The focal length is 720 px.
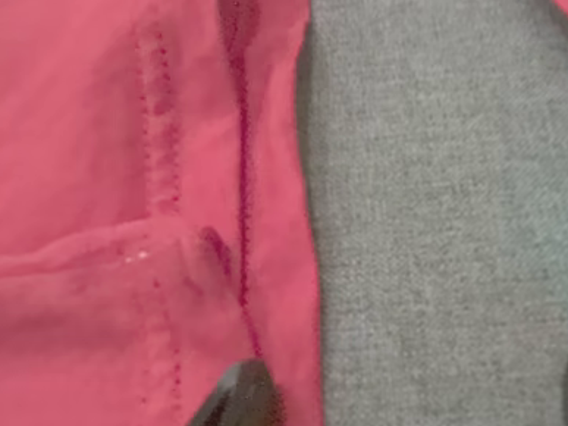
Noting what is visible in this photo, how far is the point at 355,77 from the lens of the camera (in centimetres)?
14.3

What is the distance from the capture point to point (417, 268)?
0.112 meters

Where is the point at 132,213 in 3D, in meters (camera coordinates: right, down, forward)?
(-0.025, 0.001, 0.131)

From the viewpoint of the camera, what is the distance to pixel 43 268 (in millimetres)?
121

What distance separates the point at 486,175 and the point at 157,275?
0.183ft

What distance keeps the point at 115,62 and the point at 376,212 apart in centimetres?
6.1

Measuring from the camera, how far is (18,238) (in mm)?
132

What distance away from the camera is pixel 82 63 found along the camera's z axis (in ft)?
0.500

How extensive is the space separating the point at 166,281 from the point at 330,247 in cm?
2.6

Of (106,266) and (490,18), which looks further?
(490,18)

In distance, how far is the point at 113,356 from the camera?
113mm

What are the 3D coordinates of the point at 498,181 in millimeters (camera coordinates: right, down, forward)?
(36, -6, 119)

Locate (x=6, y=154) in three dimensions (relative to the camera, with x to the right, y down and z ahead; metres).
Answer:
(-0.050, -0.010, 0.145)

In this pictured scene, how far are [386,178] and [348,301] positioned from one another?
0.082ft

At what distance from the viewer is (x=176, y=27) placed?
0.487 feet

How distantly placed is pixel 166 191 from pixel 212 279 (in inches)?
0.97

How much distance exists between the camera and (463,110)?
0.131 m

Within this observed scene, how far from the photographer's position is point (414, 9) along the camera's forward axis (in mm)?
153
